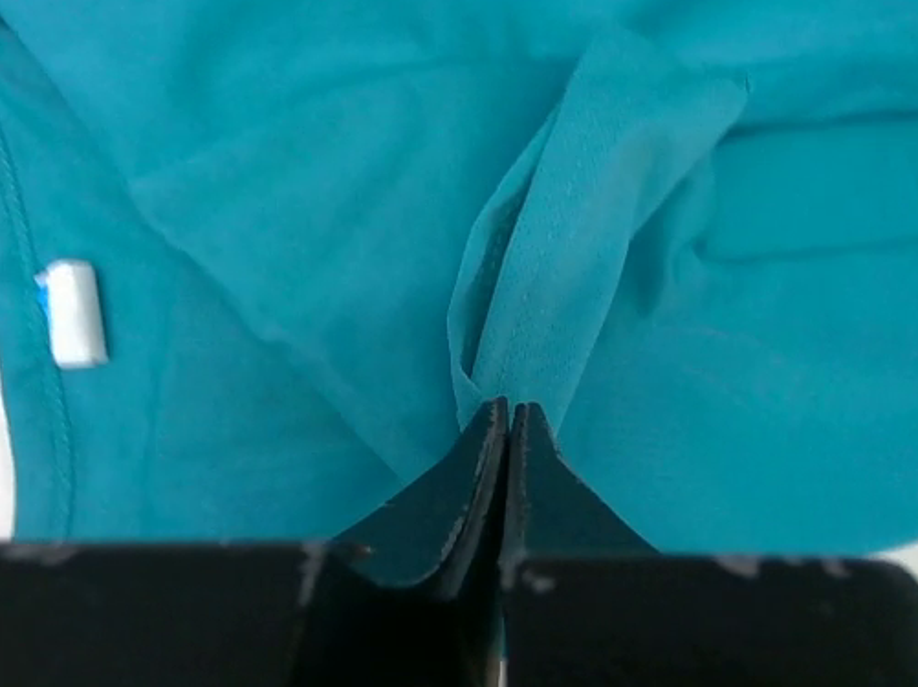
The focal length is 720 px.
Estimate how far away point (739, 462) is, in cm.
22.9
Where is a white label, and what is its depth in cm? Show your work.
Position in the image: (70, 312)
Opposite edges: (63, 259), (81, 367)
Apparent size = √((81 - 63)² + (367 - 259)²) = 109 px
Real size ≈ 2.9 cm
Depth = focal length · real size / apparent size = 720 · 2.9 / 109 = 19.2 cm
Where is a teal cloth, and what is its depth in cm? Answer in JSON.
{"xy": [567, 235], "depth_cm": 19.0}
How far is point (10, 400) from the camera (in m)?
0.186
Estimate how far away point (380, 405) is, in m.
0.199
